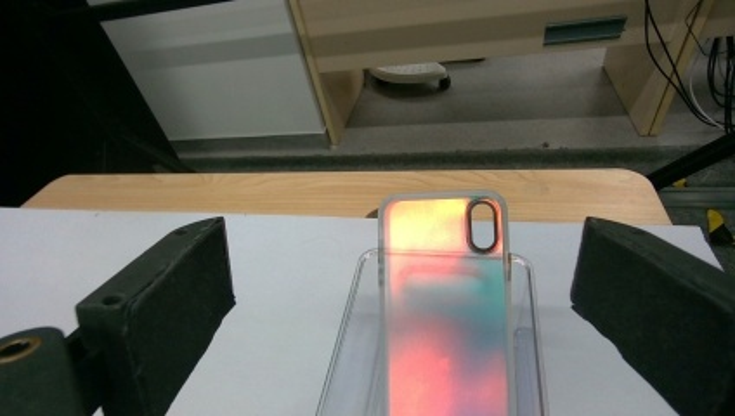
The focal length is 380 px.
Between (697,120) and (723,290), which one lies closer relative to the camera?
(723,290)

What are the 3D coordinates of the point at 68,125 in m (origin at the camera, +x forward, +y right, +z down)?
(1.294, -1.033, -0.283)

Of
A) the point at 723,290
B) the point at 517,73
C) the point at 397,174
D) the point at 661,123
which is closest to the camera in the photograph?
the point at 723,290

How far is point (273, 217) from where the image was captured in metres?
0.39

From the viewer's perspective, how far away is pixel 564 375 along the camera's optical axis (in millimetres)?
229

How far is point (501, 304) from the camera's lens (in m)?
0.20

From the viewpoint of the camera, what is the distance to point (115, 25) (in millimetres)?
1407

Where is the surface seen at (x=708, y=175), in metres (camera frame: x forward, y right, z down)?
(1.150, 1.052, -0.097)

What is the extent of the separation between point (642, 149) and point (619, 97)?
0.34m

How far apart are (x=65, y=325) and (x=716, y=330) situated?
1.430 feet

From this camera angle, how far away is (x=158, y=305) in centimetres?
6.6

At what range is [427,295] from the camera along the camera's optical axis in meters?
0.21

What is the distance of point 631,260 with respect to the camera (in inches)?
3.03

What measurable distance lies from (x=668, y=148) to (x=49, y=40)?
203.9 cm

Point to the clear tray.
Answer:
(342, 371)

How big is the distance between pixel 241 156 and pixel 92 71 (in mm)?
604

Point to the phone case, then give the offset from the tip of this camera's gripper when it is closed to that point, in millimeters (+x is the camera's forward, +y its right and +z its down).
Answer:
(442, 304), offset (97, 34, 47)

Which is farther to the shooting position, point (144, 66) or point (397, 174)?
point (144, 66)

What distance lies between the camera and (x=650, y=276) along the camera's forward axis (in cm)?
7.3
